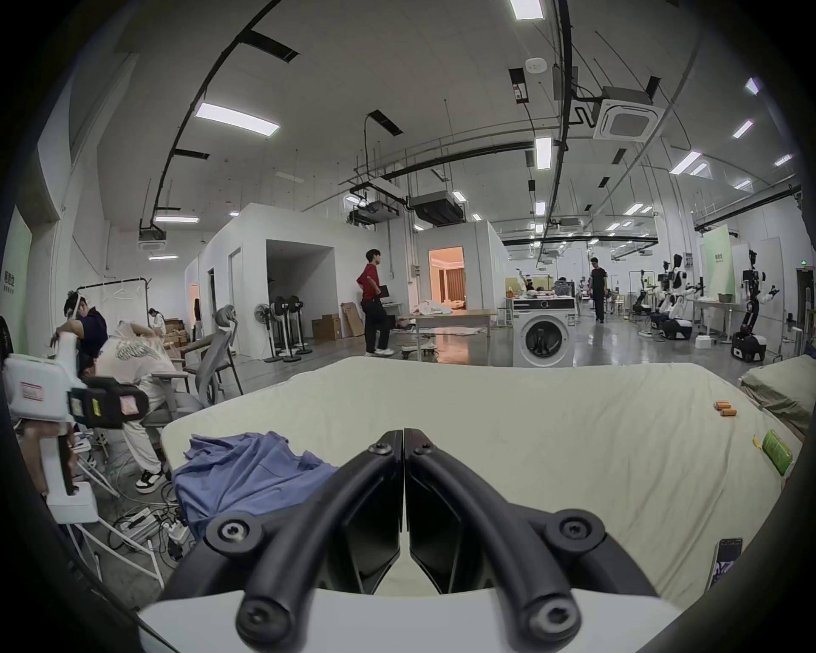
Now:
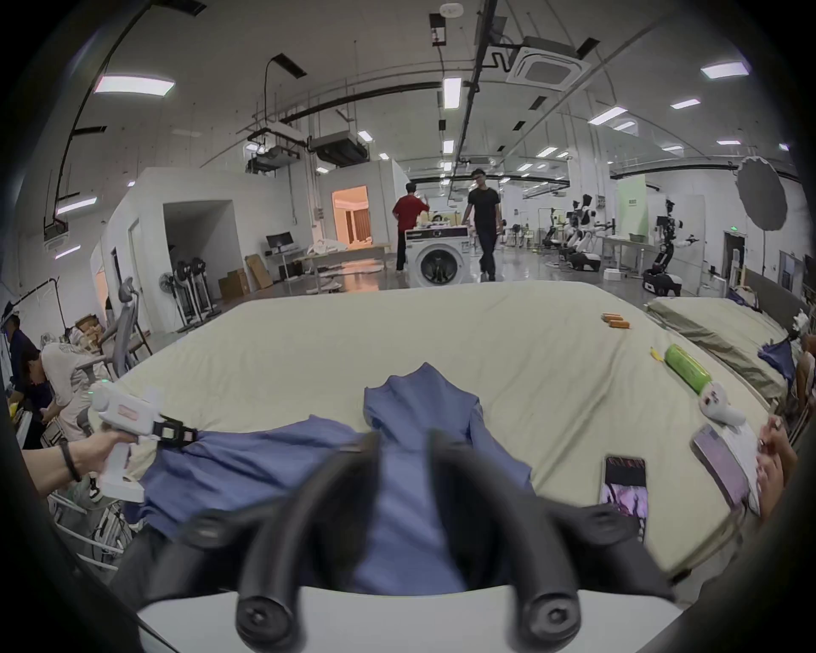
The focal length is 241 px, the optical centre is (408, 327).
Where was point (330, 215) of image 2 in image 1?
[426, 273]
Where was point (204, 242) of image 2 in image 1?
[302, 282]
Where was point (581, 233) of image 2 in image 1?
[673, 298]
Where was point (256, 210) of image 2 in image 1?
[355, 260]
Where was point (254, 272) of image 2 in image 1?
[348, 319]
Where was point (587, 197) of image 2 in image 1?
[677, 257]
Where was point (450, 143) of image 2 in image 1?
[542, 204]
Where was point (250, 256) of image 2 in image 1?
[346, 304]
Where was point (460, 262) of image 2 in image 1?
[566, 335]
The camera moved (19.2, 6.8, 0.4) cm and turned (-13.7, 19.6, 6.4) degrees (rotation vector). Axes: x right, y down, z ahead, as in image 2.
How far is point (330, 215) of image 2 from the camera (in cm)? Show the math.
Same point in image 1: (426, 273)
Lens distortion: too large to triangulate
Estimated depth: about 673.0 cm
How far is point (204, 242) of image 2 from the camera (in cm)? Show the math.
Same point in image 1: (302, 282)
Lens distortion: too large to triangulate
Estimated depth: about 457.5 cm
